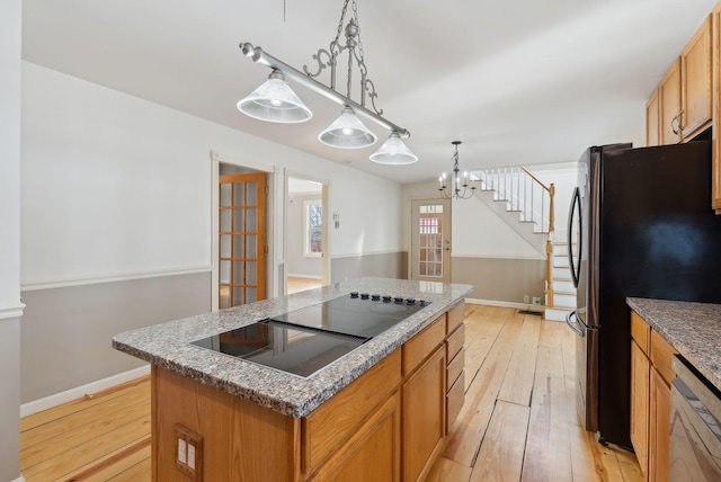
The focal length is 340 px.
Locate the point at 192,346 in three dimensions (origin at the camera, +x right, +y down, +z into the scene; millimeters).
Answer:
(-568, 355, 1134)

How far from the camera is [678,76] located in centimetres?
214

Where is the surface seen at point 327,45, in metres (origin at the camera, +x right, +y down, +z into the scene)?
(-0.20, -1.20, 2.05)

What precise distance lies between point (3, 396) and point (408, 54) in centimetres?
275

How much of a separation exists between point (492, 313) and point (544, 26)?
172 inches

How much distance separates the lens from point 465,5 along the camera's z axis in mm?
1666

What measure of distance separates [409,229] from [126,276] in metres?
5.37

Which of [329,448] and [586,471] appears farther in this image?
[586,471]

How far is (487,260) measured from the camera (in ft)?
19.8

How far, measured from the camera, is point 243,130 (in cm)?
363

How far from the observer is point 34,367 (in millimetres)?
2301

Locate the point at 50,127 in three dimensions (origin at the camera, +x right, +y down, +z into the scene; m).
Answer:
(-2.18, -0.79, 2.36)

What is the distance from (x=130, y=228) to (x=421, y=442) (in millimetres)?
2723

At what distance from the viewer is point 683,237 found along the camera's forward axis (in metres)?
1.79

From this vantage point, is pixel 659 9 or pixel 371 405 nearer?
pixel 371 405

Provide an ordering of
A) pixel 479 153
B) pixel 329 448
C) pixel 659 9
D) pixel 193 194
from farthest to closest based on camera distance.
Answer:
pixel 479 153
pixel 193 194
pixel 659 9
pixel 329 448

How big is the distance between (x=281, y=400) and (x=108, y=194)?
2.71 m

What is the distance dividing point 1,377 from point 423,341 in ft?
6.31

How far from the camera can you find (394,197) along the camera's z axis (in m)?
7.00

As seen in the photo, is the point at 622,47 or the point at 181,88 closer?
the point at 622,47

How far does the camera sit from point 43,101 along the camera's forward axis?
2.33 metres

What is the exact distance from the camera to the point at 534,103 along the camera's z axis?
286 centimetres

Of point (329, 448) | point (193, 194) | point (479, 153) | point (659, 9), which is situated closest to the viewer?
point (329, 448)
